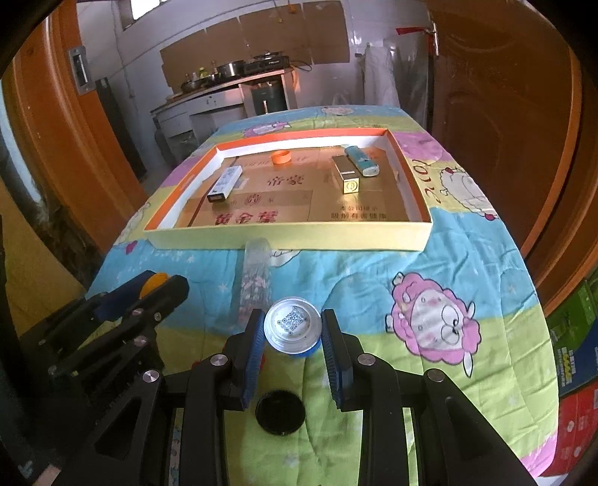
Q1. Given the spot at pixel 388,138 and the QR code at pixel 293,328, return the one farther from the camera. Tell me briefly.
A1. I think the spot at pixel 388,138.

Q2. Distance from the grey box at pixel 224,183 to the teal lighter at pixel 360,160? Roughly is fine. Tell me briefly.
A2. Around 0.18 m, point to point.

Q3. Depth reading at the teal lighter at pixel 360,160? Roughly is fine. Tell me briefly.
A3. About 0.27 m.

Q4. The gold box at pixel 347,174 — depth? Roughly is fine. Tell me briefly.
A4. That's 0.24 m.

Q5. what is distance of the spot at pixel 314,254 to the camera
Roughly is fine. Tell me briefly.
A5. The depth is 0.20 m.

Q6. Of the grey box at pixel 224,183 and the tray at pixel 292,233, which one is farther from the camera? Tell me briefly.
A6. The grey box is deeper.

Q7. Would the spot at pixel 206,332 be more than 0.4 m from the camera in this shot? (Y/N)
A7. N

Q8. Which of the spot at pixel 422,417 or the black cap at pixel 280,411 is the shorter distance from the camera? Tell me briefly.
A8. The spot at pixel 422,417, it seems.

